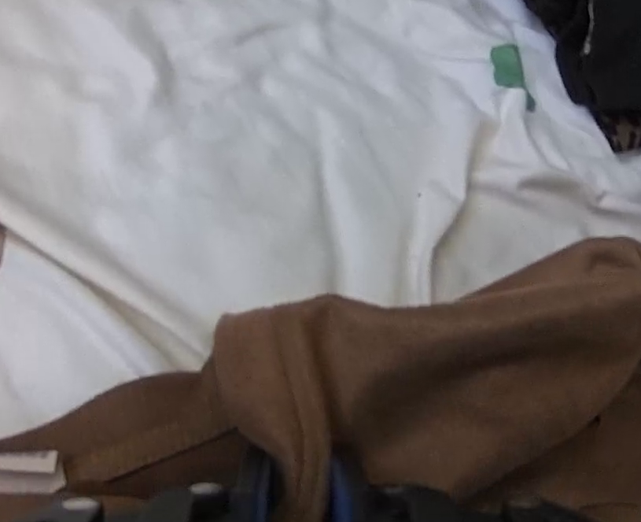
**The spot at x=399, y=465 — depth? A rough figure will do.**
approximately 14 cm

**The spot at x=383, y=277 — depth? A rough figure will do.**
approximately 21 cm

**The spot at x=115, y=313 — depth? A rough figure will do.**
approximately 17 cm

